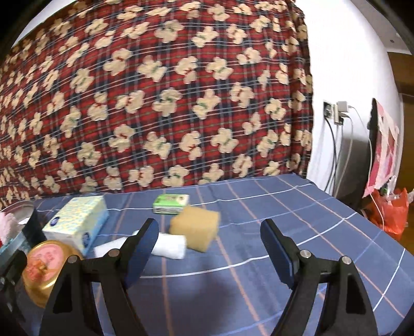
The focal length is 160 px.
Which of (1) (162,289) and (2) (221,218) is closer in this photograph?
(1) (162,289)

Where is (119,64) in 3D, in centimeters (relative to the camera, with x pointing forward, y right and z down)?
(27.3, -22.3, -28.5)

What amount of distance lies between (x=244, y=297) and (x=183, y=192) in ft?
1.018

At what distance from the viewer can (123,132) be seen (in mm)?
354

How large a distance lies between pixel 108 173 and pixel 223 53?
1.536 feet

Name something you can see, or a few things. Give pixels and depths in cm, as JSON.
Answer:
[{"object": "white rolled towel", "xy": [171, 245], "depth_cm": 20.0}, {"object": "green packet", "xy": [170, 203], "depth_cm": 31.1}, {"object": "tan sponge", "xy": [198, 227], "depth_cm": 21.9}]

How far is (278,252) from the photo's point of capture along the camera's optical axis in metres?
0.079

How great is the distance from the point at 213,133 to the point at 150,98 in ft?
0.642

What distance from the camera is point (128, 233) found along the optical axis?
24.9 cm

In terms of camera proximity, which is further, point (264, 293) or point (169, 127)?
point (169, 127)

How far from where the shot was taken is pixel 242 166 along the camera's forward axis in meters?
0.482

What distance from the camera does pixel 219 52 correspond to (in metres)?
0.343

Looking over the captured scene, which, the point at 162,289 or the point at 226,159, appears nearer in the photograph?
the point at 162,289

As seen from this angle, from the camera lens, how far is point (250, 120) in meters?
0.432

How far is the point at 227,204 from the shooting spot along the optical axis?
1.167 feet

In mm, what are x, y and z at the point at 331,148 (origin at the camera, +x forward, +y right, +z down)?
(557, 562, -138)

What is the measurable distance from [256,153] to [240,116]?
0.412 feet
